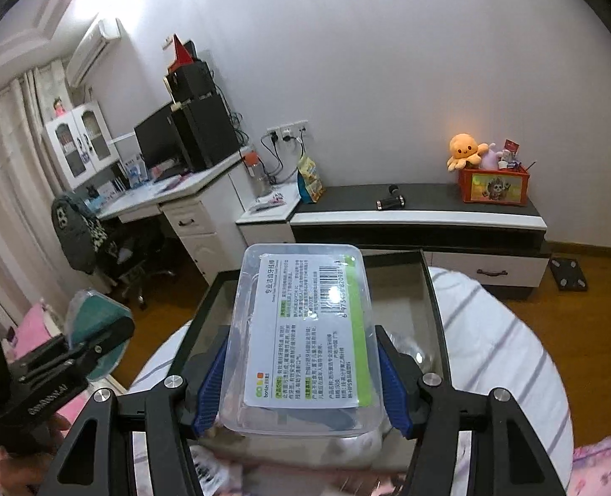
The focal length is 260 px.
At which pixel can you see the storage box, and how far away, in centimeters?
(433, 310), 22.9 centimeters

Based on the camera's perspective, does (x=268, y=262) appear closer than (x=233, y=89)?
Yes

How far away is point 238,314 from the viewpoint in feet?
0.327

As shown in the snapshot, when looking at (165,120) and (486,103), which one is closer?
(486,103)

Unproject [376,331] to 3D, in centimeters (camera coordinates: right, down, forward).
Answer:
(3.1, 3.5, 10.4)

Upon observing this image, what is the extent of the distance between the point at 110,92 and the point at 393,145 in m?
2.266

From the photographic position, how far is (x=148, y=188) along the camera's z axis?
58.48 inches

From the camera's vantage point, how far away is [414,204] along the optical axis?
1059 mm

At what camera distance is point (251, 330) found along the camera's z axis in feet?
0.309

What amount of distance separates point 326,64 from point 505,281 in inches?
50.99

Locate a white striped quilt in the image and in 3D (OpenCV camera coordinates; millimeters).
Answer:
[499,356], at (205, 109, 198)

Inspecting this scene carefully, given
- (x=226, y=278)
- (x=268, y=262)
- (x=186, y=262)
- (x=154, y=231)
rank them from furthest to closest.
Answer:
(x=186, y=262)
(x=154, y=231)
(x=226, y=278)
(x=268, y=262)

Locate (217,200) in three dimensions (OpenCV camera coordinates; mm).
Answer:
(-420, -231, 1186)

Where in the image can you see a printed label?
(305,335)

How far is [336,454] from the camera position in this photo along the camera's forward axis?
14.7cm

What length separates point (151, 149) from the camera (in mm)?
1467

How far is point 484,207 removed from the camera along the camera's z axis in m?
0.911

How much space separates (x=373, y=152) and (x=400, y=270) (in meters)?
1.069

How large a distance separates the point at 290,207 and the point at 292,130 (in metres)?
0.431

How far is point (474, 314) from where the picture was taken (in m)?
0.249
